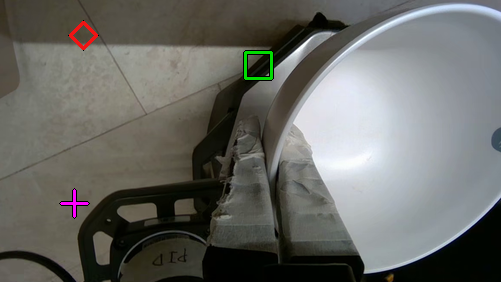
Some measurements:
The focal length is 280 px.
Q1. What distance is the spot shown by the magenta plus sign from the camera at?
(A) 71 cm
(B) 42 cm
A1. (A) 71 cm

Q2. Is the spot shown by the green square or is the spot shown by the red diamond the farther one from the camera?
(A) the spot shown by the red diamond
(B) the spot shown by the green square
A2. (A) the spot shown by the red diamond

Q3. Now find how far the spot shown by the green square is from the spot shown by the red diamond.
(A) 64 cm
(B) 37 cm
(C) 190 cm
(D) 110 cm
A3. (B) 37 cm

